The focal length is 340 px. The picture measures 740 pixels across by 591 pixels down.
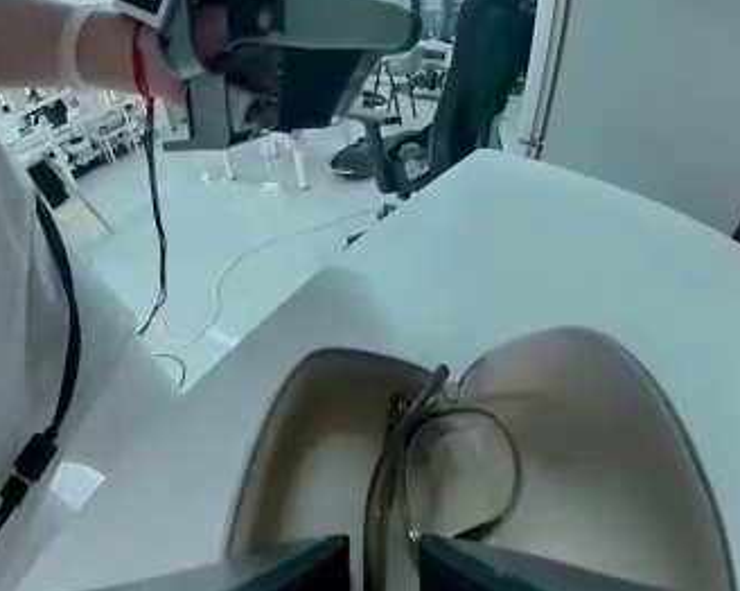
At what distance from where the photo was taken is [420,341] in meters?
0.206

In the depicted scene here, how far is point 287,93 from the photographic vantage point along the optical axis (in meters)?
0.231

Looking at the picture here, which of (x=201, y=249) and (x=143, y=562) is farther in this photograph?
(x=201, y=249)

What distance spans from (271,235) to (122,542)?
1787mm

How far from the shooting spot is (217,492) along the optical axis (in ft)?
0.452

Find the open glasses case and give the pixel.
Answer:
(612, 454)

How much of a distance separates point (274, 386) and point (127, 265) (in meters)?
2.093

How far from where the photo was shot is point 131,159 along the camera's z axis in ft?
10.928

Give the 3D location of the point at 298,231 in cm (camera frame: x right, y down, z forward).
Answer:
(-37.3, -34.4, 181.7)

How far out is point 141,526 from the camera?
0.405 ft

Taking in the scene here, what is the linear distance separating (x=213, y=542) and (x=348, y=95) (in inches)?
10.70

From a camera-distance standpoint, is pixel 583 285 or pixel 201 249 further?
pixel 201 249

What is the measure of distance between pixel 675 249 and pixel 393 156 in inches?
39.40

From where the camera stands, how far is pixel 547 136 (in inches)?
27.47

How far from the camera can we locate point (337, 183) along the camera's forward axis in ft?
7.279

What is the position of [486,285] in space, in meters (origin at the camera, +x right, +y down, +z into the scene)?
(0.085, -0.009, 0.245)

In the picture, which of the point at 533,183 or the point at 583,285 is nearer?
the point at 583,285

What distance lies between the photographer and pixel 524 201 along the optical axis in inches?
13.78
